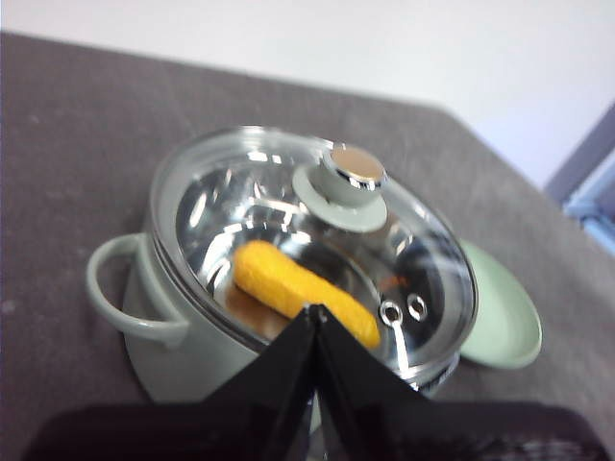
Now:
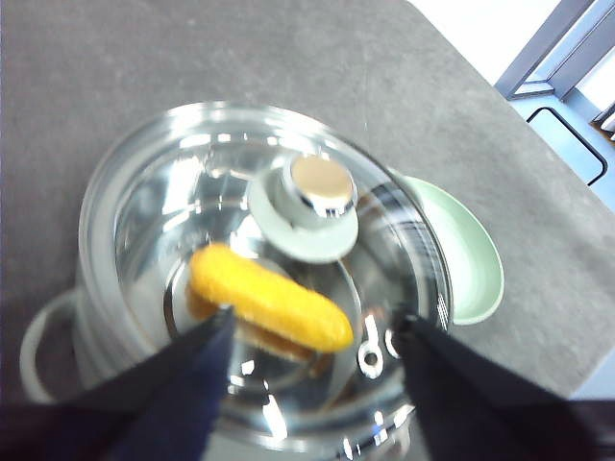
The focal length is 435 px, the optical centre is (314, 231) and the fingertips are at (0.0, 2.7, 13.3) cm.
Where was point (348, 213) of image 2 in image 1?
[379, 195]
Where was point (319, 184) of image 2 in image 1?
[355, 167]
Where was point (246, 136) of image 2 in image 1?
[293, 162]
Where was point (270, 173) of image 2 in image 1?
[313, 167]
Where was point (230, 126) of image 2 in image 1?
[282, 149]
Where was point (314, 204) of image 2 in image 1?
[350, 177]
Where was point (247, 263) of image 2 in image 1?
[285, 259]
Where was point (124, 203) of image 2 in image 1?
[190, 184]
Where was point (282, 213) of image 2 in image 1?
[320, 191]
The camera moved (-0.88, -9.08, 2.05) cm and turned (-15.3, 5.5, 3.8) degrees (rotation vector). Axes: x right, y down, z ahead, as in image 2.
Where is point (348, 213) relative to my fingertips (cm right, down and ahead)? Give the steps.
Same point in image 1: (379, 195)
Lens distortion: small
Corrected for the turn = (379, 195) rotated by (15.3, -5.5, -3.8) degrees = (333, 70)
Disparity in y = 70 − 213 = -143 px
Pixels from centre = 70 − 231 = -161 px
Depth = (focal length × move down − pixels from centre × move ahead) / disparity = (435 × (-9.08) − (-161) × 2.05) / (-143) = (-3949.8 − (-330.05)) / (-143) = -3619.75 / (-143) = 25.3 cm
Right of the camera = (x − centre x) × depth / focal length = (348 − 314) × 25.3 / 435 = 2.0 cm
Down from the camera = (y − centre y) × depth / focal length = (213 − 231) × 25.3 / 435 = -1.0 cm
From the fingertips = (right, down, depth) − fingertips = (2.0, -1.0, 25.3) − (0.0, 2.7, 13.3) = (2.0, -3.7, 12.0) cm
Between the fingers? no
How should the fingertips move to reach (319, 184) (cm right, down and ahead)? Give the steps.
Same point in image 1: (355, 167)
Lens distortion: small
Corrected for the turn = (355, 167) rotated by (15.3, -5.5, -3.8) degrees = (306, 39)
Disparity in y = 39 − 184 = -145 px
Pixels from centre = 39 − 231 = -192 px
Depth = (focal length × move down − pixels from centre × move ahead) / disparity = (435 × (-9.08) − (-192) × 2.05) / (-145) = (-3949.8 − (-393.6)) / (-145) = -3556.2 / (-145) = 24.5 cm
Right of the camera = (x − centre x) × depth / focal length = (319 − 314) × 24.5 / 435 = 0.3 cm
Down from the camera = (y − centre y) × depth / focal length = (184 − 231) × 24.5 / 435 = -2.6 cm
From the fingertips = (right, down, depth) − fingertips = (0.3, -2.6, 24.5) − (0.0, 2.7, 13.3) = (0.3, -5.3, 11.2) cm
Between the fingers? no
